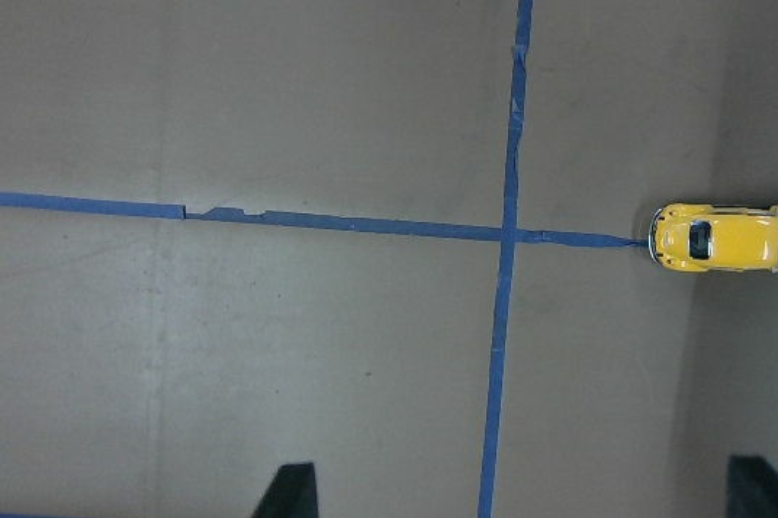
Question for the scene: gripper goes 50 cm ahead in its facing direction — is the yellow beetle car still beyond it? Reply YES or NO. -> NO
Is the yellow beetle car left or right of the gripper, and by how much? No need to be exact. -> Right by 14 cm
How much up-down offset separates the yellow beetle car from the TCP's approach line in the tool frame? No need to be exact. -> Up by 2 cm
